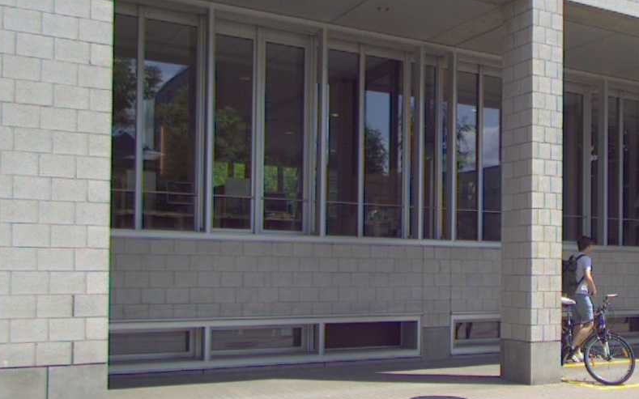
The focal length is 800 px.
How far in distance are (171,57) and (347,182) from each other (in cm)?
378

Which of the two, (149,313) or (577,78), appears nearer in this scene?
(149,313)

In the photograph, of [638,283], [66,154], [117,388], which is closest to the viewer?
[66,154]

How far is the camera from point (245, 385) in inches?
358

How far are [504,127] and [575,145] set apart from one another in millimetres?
4578

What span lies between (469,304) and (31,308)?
6933 mm

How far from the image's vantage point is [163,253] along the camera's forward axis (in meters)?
10.5

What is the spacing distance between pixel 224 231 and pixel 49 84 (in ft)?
12.3

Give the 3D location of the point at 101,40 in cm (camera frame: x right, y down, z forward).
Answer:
(-194, -138, 775)

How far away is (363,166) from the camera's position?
1419 centimetres

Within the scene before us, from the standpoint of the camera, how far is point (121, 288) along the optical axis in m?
10.2

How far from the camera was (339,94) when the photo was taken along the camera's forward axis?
49.1 feet

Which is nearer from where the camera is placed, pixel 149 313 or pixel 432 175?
pixel 149 313

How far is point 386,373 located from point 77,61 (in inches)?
200

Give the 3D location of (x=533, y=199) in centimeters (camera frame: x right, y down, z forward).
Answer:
(266, 0, 966)

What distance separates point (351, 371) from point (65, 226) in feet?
14.3

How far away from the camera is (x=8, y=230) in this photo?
7318 mm

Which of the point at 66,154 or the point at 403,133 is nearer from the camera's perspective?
the point at 66,154

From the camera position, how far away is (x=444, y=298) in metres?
12.1

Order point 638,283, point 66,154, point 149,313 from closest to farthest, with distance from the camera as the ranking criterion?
point 66,154 → point 149,313 → point 638,283

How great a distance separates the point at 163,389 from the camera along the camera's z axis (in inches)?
354

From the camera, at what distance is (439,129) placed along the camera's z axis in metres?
12.6

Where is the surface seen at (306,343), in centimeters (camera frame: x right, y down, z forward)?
(-17, 201, 1162)
